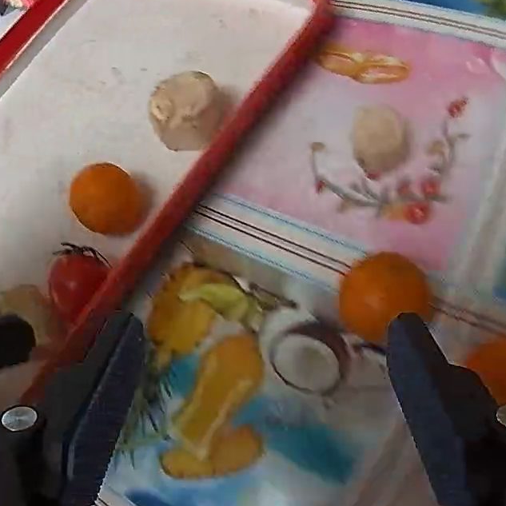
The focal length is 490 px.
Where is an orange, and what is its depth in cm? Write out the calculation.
Location: (380, 287)
Edge pixels: (341, 318), (423, 274)
Size in pixels = √((423 − 341)² + (318 − 274)²) = 93 px
Actual size ≈ 3.4 cm
Depth = focal length × actual size ÷ size in pixels = 490 × 3.4 ÷ 93 = 17.9 cm
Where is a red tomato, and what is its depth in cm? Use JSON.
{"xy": [78, 269], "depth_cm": 21.2}
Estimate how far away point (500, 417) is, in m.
0.07
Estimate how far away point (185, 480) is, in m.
0.18
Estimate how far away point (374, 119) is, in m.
0.21
